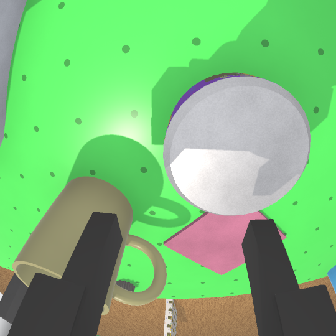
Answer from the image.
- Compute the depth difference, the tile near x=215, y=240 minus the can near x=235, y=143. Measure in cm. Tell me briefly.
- Something like 8.2 cm.
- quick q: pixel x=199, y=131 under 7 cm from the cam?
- no
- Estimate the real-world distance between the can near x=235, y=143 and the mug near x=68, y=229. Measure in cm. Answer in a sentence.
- It's about 10.6 cm.
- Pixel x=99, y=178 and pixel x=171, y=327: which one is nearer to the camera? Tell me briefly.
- Pixel x=99, y=178, I think.
